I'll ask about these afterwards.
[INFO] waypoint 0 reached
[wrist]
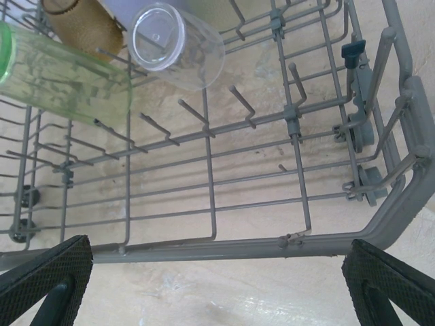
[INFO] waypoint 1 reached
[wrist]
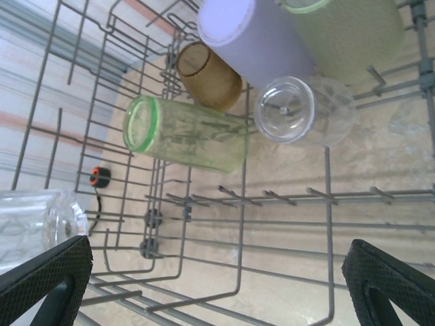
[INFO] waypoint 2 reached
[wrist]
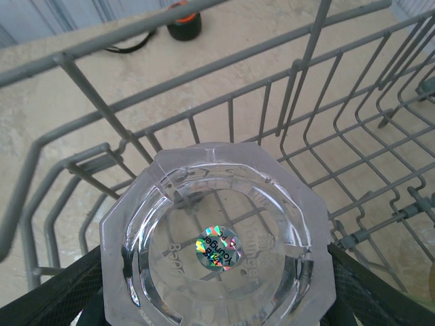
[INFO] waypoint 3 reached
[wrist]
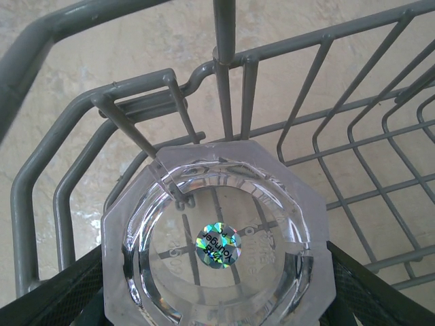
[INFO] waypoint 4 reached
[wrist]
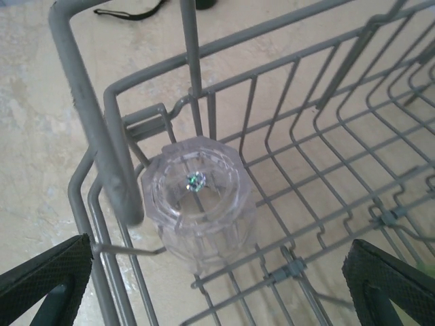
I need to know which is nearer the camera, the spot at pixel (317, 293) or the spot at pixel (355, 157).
the spot at pixel (317, 293)

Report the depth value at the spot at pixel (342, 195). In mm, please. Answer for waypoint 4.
approx. 290 mm

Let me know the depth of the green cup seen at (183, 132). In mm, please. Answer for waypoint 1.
approx. 280 mm

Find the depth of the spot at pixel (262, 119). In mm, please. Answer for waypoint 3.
approx. 258 mm

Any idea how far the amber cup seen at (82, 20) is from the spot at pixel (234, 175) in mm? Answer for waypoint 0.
approx. 246 mm

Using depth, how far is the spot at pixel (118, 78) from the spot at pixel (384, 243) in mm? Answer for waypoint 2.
approx. 408 mm

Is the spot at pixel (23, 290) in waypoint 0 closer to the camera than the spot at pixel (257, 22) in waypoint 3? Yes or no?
yes

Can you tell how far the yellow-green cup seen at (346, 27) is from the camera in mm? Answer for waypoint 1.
approx. 200 mm

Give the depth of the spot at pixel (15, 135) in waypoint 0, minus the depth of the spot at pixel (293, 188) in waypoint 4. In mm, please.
210 mm

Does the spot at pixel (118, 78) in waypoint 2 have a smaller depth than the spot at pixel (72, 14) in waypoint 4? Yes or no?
no

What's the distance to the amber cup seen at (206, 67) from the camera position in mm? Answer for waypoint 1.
approx. 317 mm

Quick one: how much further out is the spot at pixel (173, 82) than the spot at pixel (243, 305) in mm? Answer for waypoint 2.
approx. 62 mm

